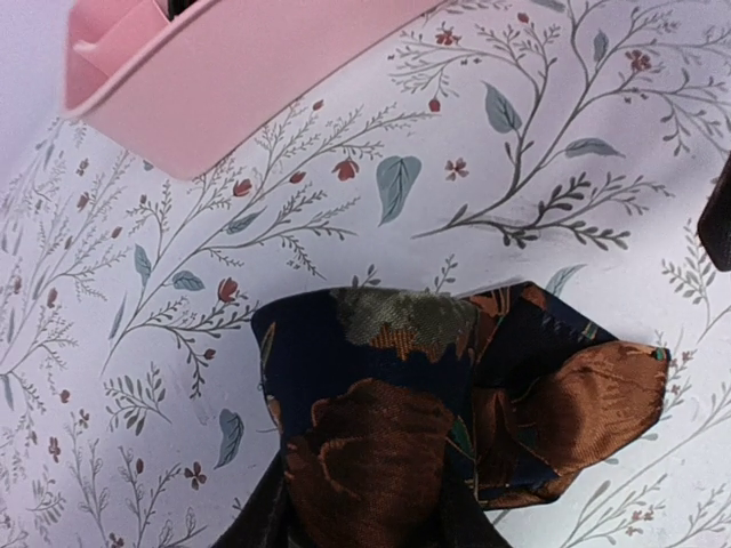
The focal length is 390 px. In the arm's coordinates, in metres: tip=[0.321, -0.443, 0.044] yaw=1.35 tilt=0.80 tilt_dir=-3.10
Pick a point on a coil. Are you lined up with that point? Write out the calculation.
Coil: pixel (383, 424)
Where the gripper would land, going straight down: (363, 465)
Gap right in the image ~ 0.012 m
Gap up in the image ~ 0.014 m
Image right, in the arm's axes = (cos(yaw), sin(yaw)) = (cos(1.35), sin(1.35)) = (0.219, 0.976)
Image up, in the arm's axes = (-sin(yaw), cos(yaw)) = (-0.976, 0.219)
Move = gap right * image right + gap up * image up = 0.012 * (0.219, 0.976) + 0.014 * (-0.976, 0.219) = (-0.011, 0.015) m
New position = tip + move = (0.321, -0.443) + (-0.011, 0.015) = (0.310, -0.428) m
Length of the move = sqrt((-0.011)**2 + 0.015**2) = 0.019 m
Lined up (within 0.02 m)? 0.019 < 0.02, so yes
